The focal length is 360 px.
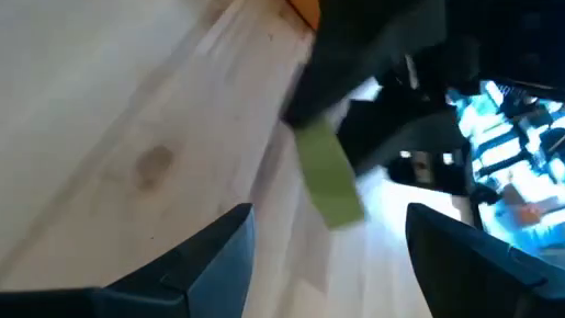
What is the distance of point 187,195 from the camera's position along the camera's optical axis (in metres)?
0.216

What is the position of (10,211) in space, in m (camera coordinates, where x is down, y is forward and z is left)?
(0.022, 0.153, 0.113)

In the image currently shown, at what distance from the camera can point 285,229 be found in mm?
262

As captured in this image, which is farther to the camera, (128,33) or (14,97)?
(128,33)

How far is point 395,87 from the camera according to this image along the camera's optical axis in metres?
0.193

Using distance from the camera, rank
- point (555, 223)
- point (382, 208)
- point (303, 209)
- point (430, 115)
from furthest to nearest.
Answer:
point (555, 223), point (382, 208), point (303, 209), point (430, 115)

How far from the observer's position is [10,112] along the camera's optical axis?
169 millimetres

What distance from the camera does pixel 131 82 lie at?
0.223 m

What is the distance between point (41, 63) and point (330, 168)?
16.5 centimetres

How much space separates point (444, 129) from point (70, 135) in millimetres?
187

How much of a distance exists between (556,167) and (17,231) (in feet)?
11.177

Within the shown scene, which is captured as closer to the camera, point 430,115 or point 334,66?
point 334,66

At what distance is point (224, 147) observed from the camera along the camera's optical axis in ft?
0.836

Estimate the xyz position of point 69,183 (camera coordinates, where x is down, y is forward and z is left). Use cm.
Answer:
(1.2, 17.3, 10.0)

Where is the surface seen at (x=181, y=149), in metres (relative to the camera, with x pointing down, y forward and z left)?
(-0.006, 0.228, 0.063)

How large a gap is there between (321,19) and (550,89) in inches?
4.33

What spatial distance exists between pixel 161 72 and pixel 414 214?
0.201 meters

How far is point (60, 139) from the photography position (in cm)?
17.9

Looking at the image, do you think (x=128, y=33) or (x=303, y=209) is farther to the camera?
(x=303, y=209)

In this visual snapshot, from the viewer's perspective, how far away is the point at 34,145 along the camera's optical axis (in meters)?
0.170

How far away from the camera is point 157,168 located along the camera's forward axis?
0.210 m

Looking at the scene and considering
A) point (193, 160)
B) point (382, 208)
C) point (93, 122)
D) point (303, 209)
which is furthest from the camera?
point (382, 208)

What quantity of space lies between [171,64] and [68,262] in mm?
147
